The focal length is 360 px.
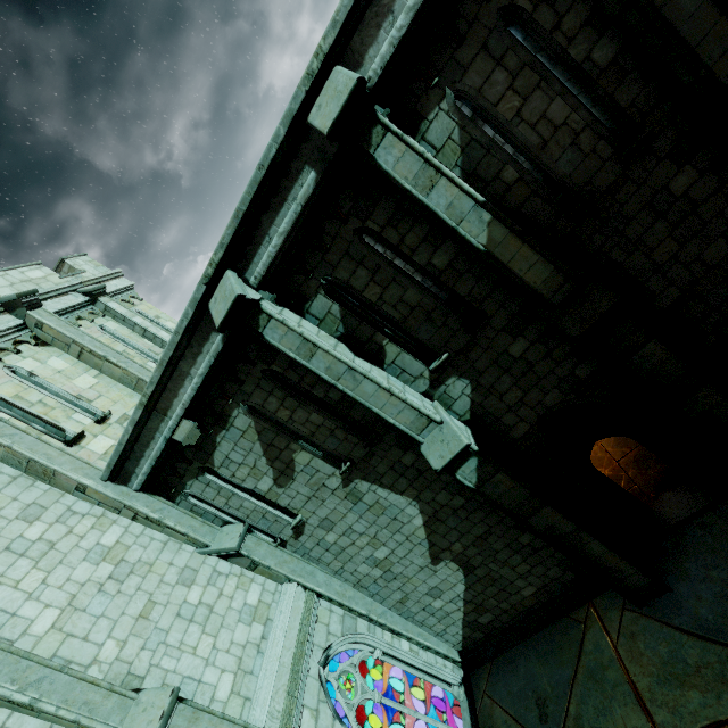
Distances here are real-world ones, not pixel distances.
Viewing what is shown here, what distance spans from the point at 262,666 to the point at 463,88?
10.5m

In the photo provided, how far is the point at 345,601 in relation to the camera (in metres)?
8.89

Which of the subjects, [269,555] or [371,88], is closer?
[371,88]

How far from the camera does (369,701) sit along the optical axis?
8.20 metres

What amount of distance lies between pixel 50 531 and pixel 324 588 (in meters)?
5.86

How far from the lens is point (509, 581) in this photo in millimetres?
8602

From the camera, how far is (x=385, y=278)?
20.1ft

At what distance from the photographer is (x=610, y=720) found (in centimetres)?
674

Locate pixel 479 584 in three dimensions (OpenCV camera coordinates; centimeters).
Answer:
(277, 529, 874)

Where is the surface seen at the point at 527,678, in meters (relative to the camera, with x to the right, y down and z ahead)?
(3.75, 7.22, 8.36)

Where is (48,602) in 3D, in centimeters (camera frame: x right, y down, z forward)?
(-547, 413, 630)

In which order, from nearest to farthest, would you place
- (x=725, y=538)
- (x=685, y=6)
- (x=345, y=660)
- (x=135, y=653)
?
1. (x=685, y=6)
2. (x=135, y=653)
3. (x=725, y=538)
4. (x=345, y=660)

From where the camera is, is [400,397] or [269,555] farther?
[269,555]

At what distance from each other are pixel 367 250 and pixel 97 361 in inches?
365

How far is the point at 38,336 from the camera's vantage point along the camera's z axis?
10.4m

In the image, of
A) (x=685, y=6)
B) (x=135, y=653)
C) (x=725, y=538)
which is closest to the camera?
(x=685, y=6)

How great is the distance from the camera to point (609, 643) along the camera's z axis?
7430mm

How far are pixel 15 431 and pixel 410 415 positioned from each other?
8.21 metres

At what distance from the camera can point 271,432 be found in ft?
24.9

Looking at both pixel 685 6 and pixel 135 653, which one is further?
pixel 135 653

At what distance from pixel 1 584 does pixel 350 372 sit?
6931 millimetres

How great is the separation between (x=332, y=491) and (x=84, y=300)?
423 inches

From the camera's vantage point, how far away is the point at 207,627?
285 inches
